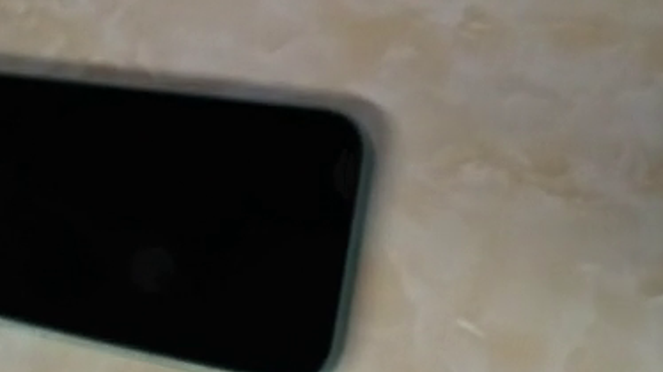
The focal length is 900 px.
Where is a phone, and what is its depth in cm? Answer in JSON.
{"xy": [165, 224], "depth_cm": 23.3}
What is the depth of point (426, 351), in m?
0.21
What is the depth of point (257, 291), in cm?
22.0
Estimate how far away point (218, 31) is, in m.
0.26
